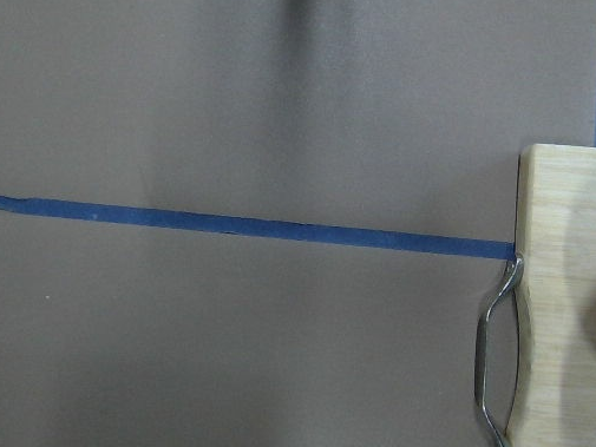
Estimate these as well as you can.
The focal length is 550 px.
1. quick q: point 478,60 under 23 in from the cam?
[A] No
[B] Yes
B
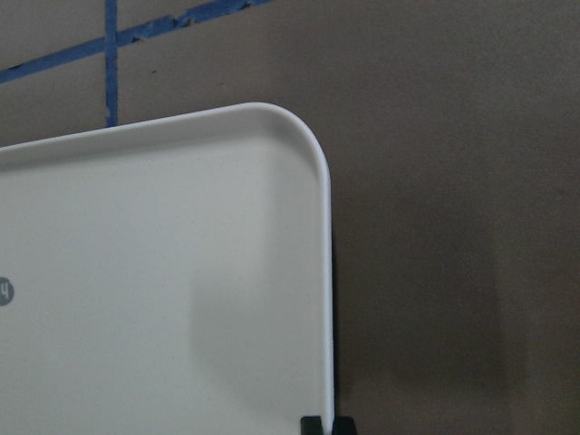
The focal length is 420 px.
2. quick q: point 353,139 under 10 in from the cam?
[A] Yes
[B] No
A
